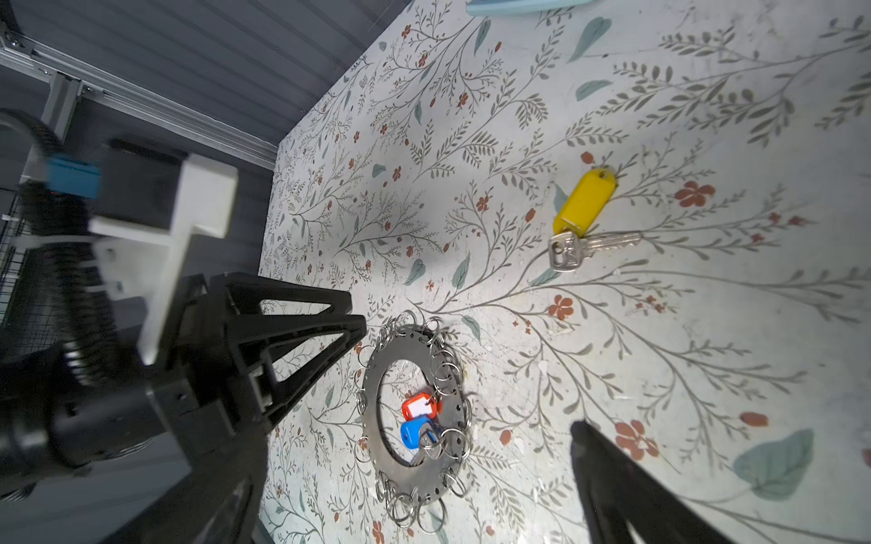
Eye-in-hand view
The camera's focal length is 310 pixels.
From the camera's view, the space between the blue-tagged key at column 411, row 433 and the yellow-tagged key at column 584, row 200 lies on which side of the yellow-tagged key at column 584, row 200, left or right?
left
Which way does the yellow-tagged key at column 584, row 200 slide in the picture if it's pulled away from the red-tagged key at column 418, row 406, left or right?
right
